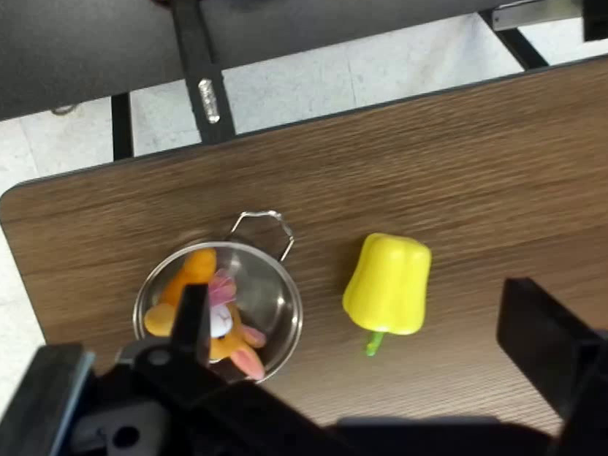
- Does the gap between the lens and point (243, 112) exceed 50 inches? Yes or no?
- no
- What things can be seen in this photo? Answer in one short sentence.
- There is a yellow bell pepper, a round metal pan with a soft toy, a wooden tabletop, a pale tiled floor and parts of a black gripper.
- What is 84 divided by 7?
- 84 divided by 7 is 12.
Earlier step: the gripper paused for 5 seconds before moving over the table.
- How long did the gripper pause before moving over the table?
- 5 seconds
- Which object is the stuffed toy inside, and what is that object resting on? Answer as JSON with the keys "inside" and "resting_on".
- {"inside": "metal bowl", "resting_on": "wooden tabletop"}
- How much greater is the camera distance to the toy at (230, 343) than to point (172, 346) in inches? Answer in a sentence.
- The additional distance from the camera to the toy at (230, 343), beyond point (172, 346), is 7.5 inches.
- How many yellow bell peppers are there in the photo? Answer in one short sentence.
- There is one yellow bell pepper.
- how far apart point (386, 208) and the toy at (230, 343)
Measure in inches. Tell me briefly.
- Straight-line distance, point (386, 208) to the toy at (230, 343): 4.9 inches.
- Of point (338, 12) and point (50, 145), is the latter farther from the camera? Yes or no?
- yes
